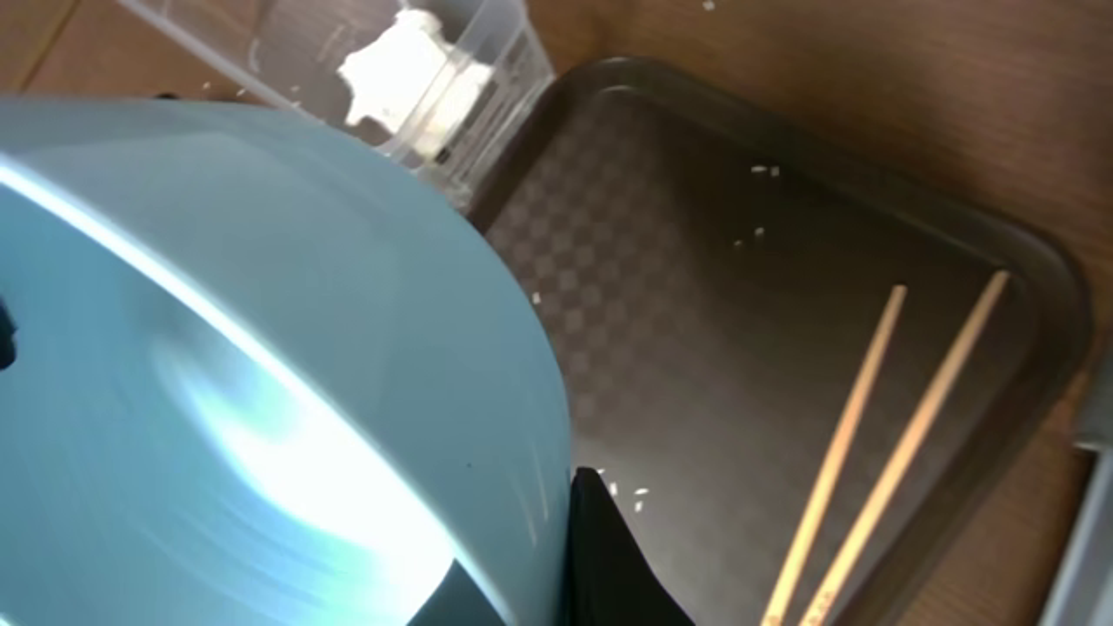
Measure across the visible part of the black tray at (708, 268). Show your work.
True size: about 30.4 cm
Opposite edges: (495, 169), (975, 502)
Size in pixels = sqrt((975 - 495)^2 + (502 - 169)^2) = 584 px
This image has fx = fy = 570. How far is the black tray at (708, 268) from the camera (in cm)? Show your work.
Distance = focal length * true size / size in pixels = 570 * 30.4 / 584 = 29.7 cm
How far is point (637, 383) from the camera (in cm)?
30.7
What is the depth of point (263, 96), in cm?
45.7
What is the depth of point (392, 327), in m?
0.066
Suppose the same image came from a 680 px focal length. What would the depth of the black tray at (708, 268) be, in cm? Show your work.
Distance = focal length * true size / size in pixels = 680 * 30.4 / 584 = 35.4 cm
